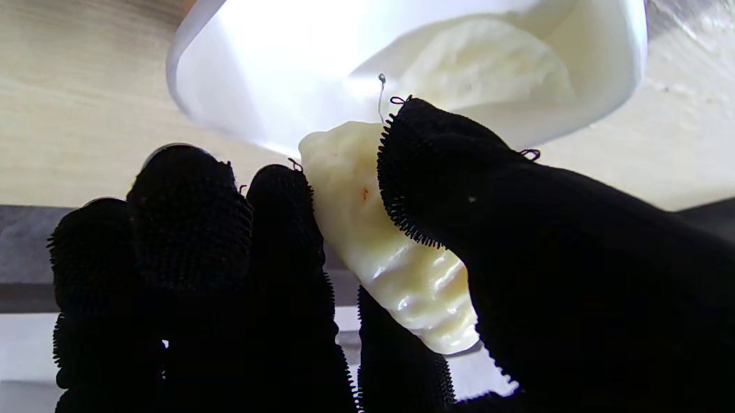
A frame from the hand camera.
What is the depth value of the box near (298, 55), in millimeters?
It's about 171 mm away.

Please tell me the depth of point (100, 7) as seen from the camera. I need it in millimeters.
I'd say 135 mm.

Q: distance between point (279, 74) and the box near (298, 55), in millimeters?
~12 mm

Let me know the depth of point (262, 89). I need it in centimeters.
About 16.1 cm.

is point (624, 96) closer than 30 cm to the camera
Yes.

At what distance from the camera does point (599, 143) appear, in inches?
About 14.4 in.

